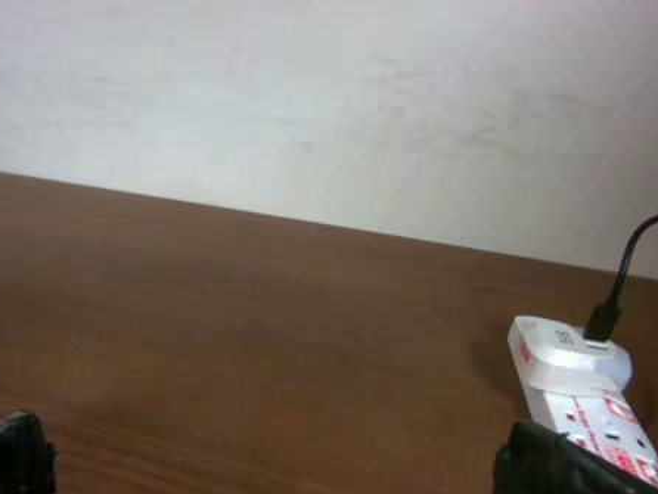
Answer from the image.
if the hand moves 40 centimeters straight ahead, does it still fall short of the white adapter at x=573, y=370 Answer: no
In the left-right direction, how far is the white adapter at x=573, y=370 from the fingers, in cm? Answer: 20.0 centimeters right
